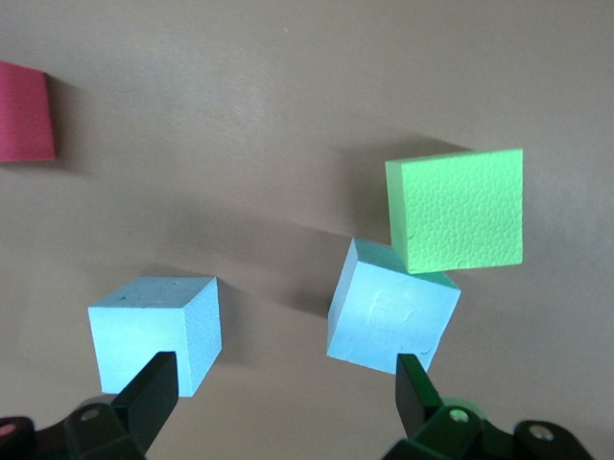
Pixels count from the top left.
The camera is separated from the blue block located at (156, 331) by 222 mm.
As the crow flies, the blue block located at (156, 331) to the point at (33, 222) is 145 mm.
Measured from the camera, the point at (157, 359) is 140 mm away.
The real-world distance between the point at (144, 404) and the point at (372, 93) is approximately 212 mm.
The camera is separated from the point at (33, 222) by 277 mm.
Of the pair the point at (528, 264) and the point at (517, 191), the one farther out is the point at (528, 264).
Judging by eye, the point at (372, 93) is 240 mm from the camera.
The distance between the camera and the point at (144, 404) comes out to 121 mm.
